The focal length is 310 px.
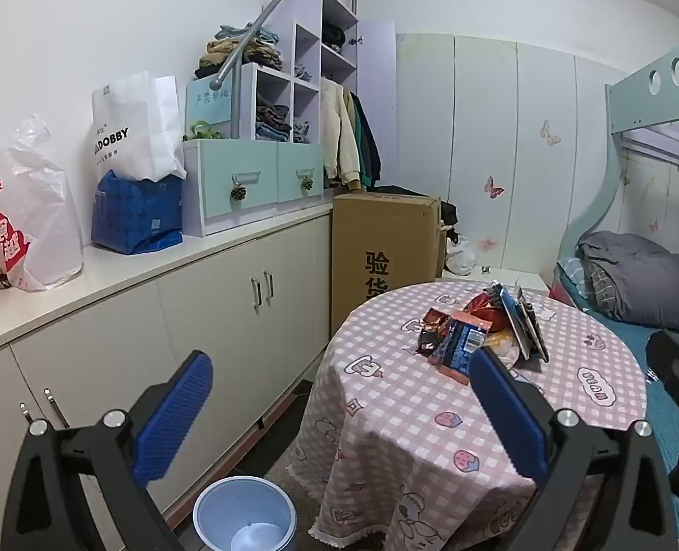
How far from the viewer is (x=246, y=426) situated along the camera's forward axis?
1032 mm

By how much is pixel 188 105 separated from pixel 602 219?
2294 mm

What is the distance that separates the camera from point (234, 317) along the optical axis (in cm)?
90.8

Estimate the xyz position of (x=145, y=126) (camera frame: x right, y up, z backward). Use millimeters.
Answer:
(-507, 384, -635)

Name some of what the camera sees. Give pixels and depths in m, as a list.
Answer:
- pink checked cloth [413,411]: 0.345 m
- long white cabinet [107,330]: 0.511 m
- cardboard box [382,249]: 1.327 m
- light blue bin [245,519]: 0.686 m

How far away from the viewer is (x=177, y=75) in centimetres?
94.0

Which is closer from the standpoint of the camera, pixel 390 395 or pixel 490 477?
pixel 490 477

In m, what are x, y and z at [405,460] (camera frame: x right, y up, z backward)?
(0.071, -0.203, -0.295)

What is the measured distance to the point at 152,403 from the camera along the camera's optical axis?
71 millimetres

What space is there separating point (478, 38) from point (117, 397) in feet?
7.68

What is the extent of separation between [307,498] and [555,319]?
2.950ft

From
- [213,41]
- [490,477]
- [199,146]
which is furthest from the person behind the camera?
[213,41]

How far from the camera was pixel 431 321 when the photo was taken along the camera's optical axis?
0.53m

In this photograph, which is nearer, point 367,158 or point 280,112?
point 280,112

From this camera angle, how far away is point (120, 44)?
669 mm

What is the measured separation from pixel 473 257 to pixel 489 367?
1801mm

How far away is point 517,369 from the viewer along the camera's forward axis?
1.331 ft

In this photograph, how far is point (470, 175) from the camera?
5.574 feet
